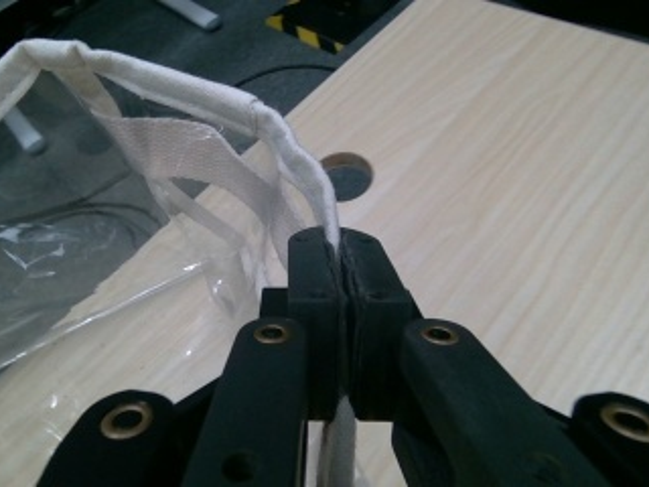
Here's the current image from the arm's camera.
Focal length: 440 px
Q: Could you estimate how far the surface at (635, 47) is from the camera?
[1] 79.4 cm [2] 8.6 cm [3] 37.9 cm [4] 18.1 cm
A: 3
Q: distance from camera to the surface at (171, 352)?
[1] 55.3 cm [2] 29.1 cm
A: 2
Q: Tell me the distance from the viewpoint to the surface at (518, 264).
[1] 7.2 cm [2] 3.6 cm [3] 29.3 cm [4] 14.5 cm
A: 3
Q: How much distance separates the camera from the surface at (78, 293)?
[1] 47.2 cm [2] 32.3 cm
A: 2
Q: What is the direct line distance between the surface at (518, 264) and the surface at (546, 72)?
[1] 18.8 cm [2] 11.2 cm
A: 1
